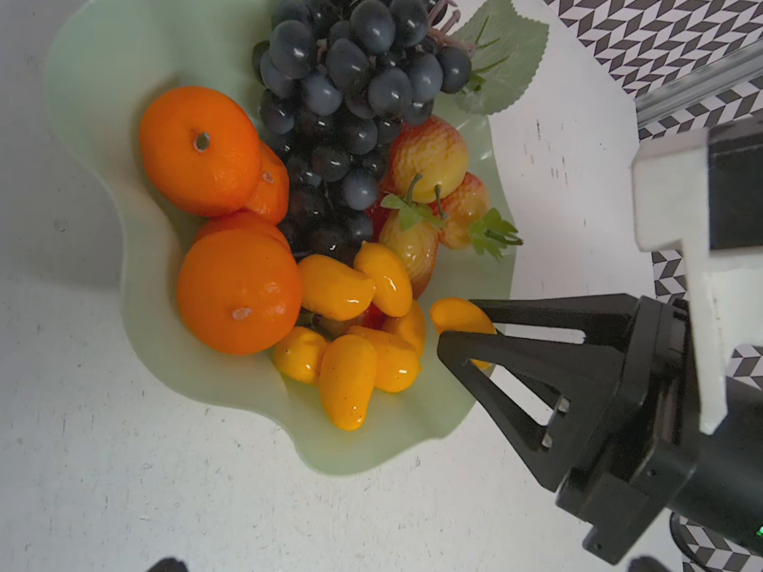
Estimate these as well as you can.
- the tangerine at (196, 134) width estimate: 0.04 meters
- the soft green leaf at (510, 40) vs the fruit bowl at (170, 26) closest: the fruit bowl
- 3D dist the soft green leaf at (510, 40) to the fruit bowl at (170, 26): 0.15 meters
